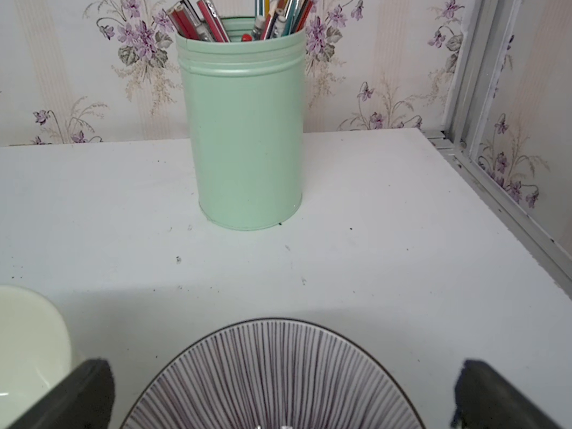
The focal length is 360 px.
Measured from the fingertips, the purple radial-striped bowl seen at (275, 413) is 0.091 meters away.
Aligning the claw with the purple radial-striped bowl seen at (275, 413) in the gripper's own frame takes 0.002 meters left and 0.081 meters down.
